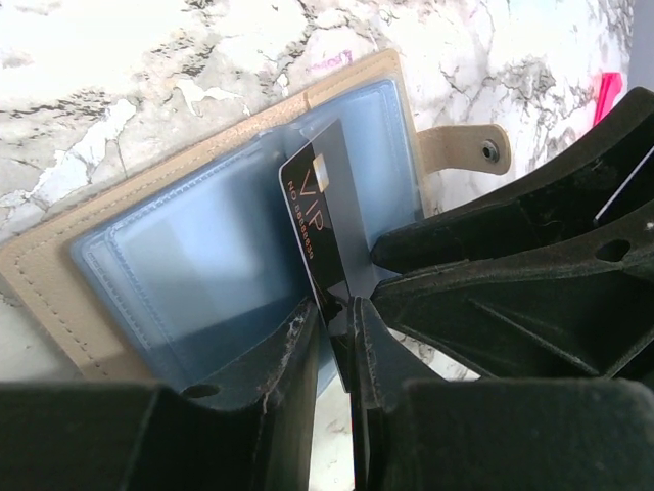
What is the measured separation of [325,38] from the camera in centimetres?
16.4

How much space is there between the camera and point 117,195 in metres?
0.117

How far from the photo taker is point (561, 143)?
37.5 cm

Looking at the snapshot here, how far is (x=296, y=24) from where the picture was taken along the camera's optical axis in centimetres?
15.3

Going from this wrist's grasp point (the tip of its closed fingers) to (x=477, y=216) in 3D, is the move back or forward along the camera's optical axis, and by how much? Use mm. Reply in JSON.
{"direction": "forward", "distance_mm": 20}

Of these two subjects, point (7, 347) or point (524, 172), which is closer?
point (7, 347)

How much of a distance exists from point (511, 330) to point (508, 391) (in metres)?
0.131

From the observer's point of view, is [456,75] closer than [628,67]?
Yes

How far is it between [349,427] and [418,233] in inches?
3.73

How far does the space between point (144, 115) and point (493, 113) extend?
219 mm

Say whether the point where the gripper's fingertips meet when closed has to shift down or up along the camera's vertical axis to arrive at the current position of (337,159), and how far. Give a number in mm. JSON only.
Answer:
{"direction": "up", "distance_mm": 52}

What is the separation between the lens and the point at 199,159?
13.3 centimetres

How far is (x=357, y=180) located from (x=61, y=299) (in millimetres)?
105

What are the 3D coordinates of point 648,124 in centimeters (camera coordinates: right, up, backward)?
(11.3, 4.2, -14.6)

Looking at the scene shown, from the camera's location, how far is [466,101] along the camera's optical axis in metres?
0.244

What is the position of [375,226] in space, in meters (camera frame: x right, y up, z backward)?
(0.021, 0.008, -0.186)

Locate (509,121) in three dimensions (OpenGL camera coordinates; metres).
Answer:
(0.123, 0.084, -0.291)

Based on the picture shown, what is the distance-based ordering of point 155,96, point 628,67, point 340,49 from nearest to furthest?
point 155,96
point 340,49
point 628,67

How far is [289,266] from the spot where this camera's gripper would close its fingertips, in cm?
2.1

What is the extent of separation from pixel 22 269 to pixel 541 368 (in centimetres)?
16.0

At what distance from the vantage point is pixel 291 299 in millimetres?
156

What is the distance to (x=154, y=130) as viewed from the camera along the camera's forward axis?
0.123 meters

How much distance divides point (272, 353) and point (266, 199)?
0.062m

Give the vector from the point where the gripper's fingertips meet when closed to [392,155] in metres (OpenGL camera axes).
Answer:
(0.024, 0.058, -0.036)

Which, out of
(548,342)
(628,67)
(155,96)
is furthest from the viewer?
(628,67)

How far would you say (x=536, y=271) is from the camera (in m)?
0.134
